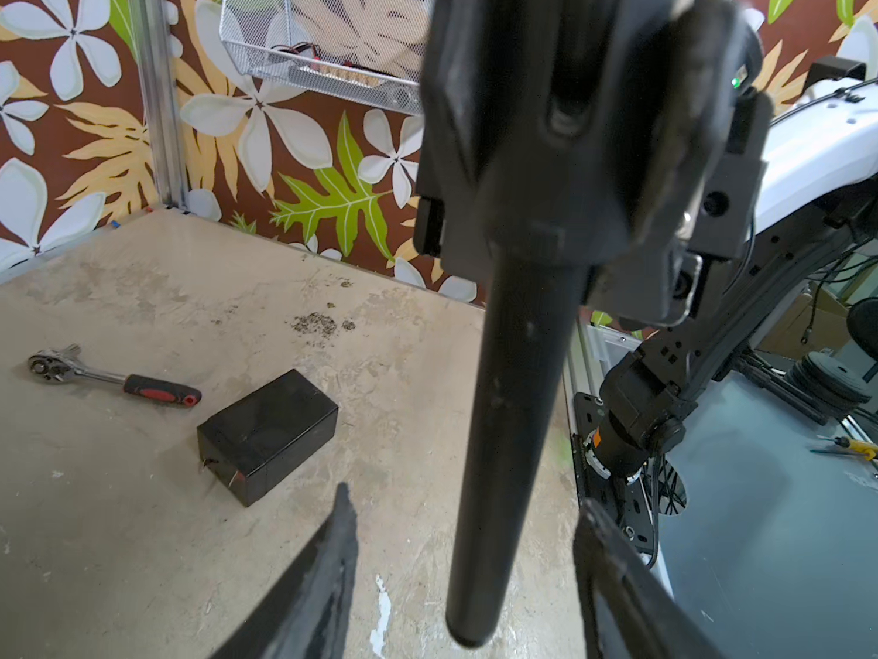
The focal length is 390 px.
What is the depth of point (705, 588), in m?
0.41
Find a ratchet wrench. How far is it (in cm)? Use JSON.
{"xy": [55, 364], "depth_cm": 37.7}
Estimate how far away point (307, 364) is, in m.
0.49
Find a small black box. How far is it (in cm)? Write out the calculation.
Position in the image: (270, 430)
Opposite edges: (240, 400), (297, 466)
Apparent size = sqrt((297 - 240)^2 + (466 - 400)^2) = 87 px
True size ≈ 7.9 cm
Depth = focal length * true size / apparent size = 390 * 7.9 / 87 = 35.4 cm
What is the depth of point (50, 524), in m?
0.30
